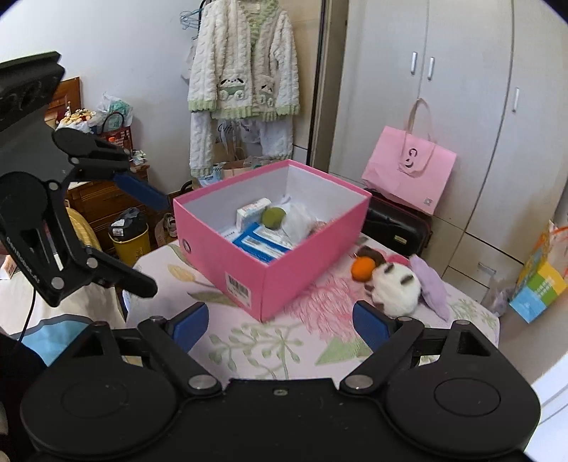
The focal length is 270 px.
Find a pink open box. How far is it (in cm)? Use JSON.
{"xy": [284, 284], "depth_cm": 34.3}
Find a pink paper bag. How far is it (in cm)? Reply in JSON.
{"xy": [408, 171], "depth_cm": 87.9}
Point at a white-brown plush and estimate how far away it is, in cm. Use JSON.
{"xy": [396, 288], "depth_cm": 35.1}
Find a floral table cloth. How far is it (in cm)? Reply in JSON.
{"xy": [266, 341], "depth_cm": 33.4}
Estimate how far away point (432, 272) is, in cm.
38.5
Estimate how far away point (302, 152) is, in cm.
145.3
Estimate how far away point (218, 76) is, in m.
0.964
